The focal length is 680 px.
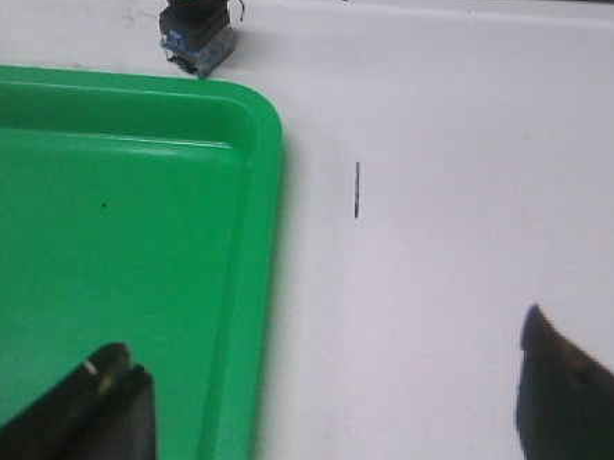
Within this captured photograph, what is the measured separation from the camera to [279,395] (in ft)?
1.049

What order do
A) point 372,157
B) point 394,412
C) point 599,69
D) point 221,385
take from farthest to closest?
point 599,69 → point 372,157 → point 394,412 → point 221,385

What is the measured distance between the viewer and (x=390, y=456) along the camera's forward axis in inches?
12.12

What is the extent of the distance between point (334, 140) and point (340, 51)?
0.073 meters

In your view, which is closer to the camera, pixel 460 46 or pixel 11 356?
pixel 11 356

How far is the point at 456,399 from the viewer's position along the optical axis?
322 mm

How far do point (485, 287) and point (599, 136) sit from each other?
0.130m

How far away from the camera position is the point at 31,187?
37.3 cm

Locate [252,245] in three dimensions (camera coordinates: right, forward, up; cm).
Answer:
(-2.6, 32.8, -0.8)

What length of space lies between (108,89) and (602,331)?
0.286 meters

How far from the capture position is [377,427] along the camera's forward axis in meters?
0.314

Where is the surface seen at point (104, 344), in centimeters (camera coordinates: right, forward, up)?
(-9.6, 32.9, -5.4)

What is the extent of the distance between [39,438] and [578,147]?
1.239 feet

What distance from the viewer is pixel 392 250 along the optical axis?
361 millimetres

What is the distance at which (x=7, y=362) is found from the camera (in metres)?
0.324

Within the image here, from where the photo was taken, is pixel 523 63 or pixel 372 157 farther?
pixel 523 63

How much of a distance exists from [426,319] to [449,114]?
0.449 feet

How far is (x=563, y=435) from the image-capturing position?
9.6cm

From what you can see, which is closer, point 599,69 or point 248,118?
point 248,118

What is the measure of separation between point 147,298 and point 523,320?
0.615 feet

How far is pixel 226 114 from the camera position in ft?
1.232

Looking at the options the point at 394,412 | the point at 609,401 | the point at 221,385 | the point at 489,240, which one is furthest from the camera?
the point at 489,240

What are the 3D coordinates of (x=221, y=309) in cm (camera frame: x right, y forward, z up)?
(-4.2, 33.9, -3.9)
